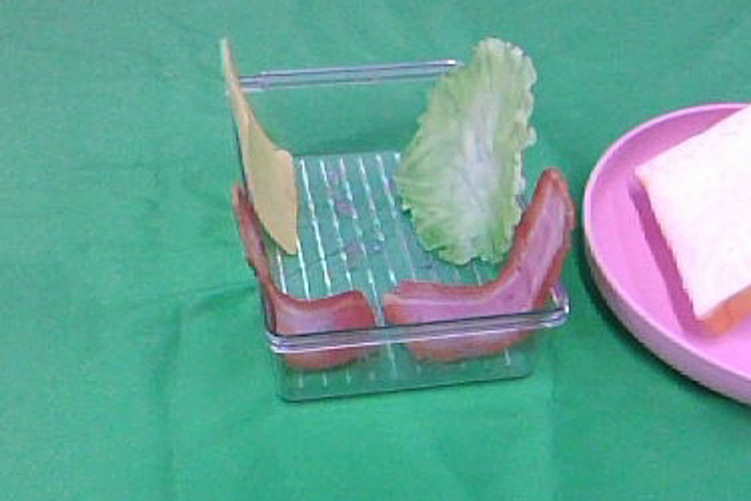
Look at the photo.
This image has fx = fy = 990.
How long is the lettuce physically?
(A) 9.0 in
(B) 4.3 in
B
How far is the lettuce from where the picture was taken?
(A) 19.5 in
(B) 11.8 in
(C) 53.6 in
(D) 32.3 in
A
